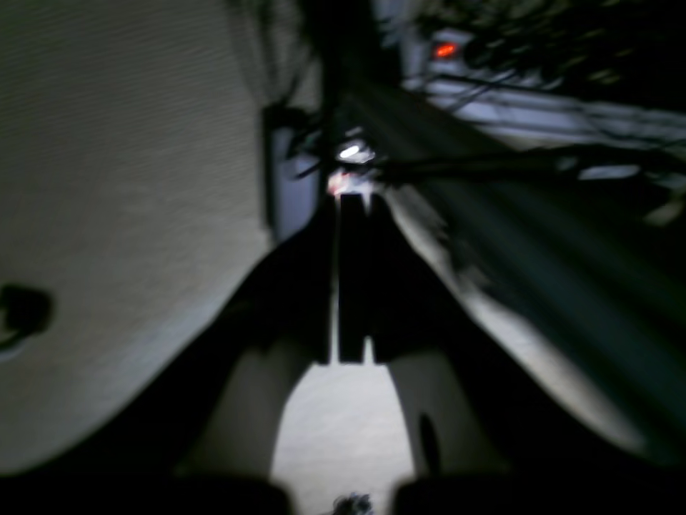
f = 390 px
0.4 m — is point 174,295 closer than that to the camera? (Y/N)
N.
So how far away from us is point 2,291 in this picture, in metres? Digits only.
0.583
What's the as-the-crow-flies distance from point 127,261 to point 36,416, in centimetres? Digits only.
39.0
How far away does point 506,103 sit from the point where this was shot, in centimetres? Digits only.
51.6
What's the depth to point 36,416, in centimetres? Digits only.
70.8
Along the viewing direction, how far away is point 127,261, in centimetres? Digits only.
58.3
